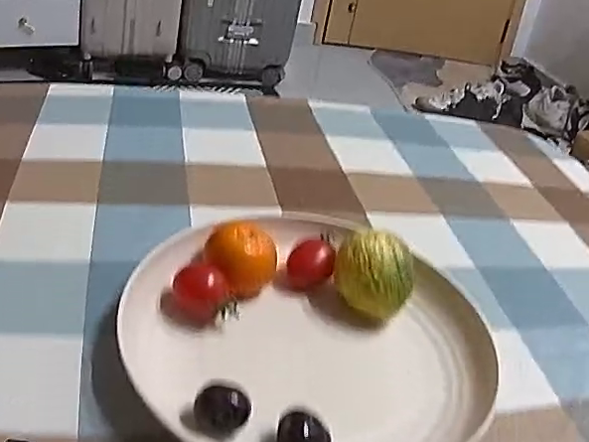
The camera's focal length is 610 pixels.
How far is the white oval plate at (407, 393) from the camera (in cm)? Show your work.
Real size ≈ 19.8 cm
Edges: (117, 320), (496, 387)
Apparent size = sqrt((496 - 117)^2 + (387 - 320)^2) = 385 px
Distance from the camera = focal length * real size / apparent size = 610 * 19.8 / 385 = 31.4 cm
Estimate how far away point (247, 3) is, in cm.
171.7
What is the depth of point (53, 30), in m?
1.64
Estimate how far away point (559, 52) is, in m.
2.44
